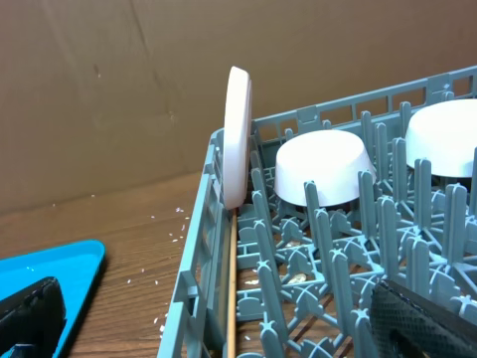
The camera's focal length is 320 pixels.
Question: State the distance between the gripper fingertips and the white bowl located at 323,157.
Answer: The white bowl located at 323,157 is 28.2 centimeters away.

